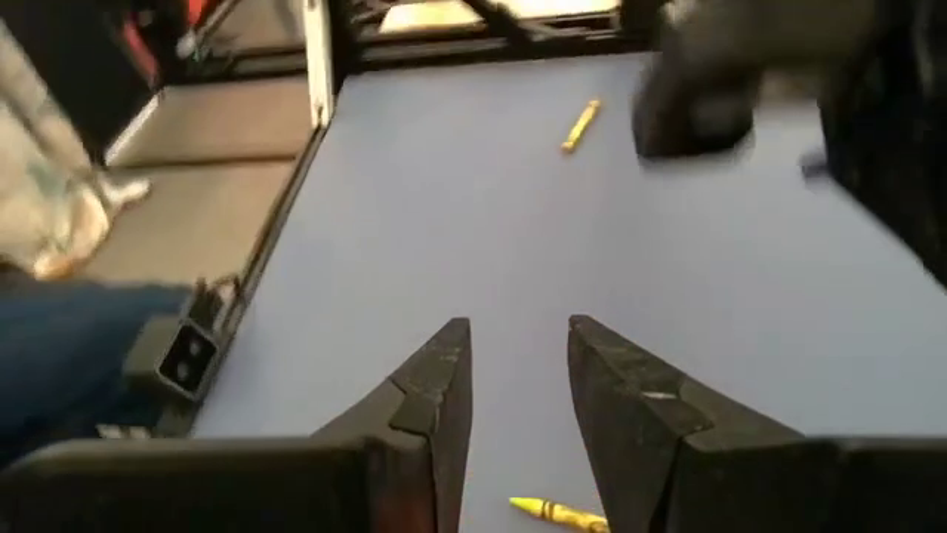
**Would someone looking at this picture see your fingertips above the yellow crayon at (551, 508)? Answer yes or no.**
Yes

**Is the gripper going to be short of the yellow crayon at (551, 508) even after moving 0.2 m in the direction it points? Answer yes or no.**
No

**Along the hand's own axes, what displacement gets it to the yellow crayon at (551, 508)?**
Right: 34 mm, down: 162 mm and forward: 106 mm

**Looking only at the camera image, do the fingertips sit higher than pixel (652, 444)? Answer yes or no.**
Yes

